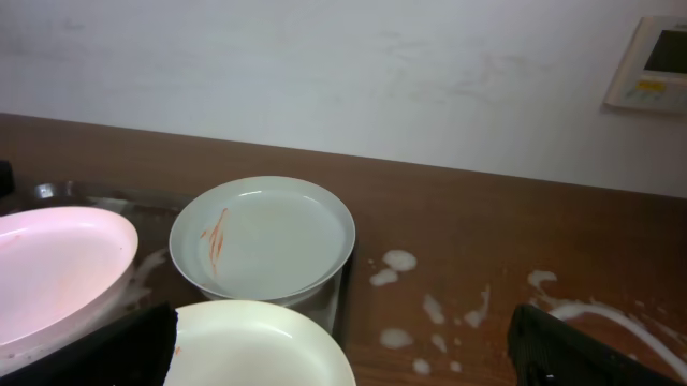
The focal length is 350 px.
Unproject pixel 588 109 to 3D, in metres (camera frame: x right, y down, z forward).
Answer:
(0.393, -0.130, 0.546)

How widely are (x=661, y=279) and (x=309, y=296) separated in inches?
15.91

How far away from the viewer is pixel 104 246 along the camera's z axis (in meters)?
0.359

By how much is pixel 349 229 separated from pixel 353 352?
0.139 meters

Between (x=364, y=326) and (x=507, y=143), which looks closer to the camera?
(x=364, y=326)

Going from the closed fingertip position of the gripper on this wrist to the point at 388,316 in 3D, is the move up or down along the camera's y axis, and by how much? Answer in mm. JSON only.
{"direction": "down", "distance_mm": 79}

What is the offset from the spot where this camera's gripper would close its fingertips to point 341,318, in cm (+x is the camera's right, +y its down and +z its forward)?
(0.2, 7.8, 21.4)

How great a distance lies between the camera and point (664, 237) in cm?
47.8

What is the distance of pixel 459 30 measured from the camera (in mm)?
518

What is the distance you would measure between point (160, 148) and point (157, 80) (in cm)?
12.8

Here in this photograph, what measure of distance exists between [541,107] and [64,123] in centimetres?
85.4

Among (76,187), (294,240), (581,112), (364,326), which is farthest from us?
(581,112)

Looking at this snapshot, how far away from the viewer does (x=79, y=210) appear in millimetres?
375

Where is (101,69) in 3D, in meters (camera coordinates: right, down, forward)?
(-0.429, -0.221, 0.620)

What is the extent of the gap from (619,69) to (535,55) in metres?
0.124

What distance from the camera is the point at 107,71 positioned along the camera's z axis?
62.0cm

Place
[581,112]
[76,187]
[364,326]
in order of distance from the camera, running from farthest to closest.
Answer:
[581,112]
[76,187]
[364,326]

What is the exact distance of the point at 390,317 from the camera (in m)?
0.315

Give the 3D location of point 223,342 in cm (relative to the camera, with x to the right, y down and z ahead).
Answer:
(-9.2, 11.9, 27.3)

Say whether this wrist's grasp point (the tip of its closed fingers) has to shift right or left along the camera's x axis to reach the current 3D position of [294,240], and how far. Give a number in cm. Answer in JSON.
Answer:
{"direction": "left", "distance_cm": 5.2}

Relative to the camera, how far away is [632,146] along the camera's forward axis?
0.563 meters

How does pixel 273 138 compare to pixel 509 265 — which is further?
pixel 273 138

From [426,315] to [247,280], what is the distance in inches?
6.81

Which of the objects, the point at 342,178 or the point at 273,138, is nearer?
the point at 342,178

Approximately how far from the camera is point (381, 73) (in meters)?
0.563

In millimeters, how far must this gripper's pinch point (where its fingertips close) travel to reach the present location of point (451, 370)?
226

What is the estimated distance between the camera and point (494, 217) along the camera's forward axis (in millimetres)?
487
